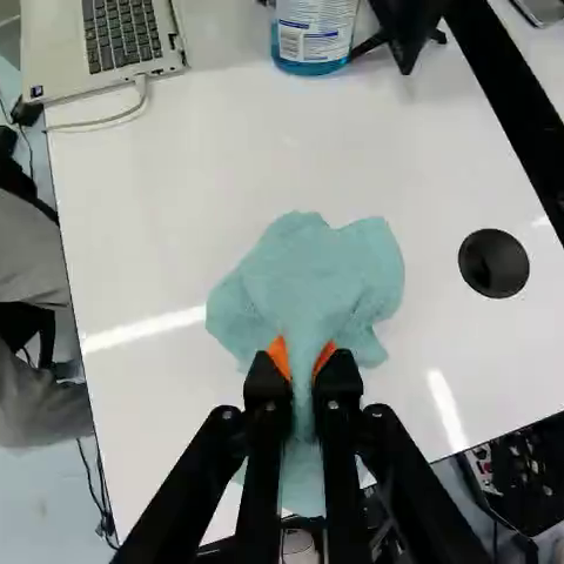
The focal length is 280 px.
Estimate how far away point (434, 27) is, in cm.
29.6
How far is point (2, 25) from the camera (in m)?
0.881
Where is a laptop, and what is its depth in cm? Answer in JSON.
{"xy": [82, 46], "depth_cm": 37.6}
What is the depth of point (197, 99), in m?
0.378
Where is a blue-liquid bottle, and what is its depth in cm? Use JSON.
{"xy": [311, 29], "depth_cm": 32.8}
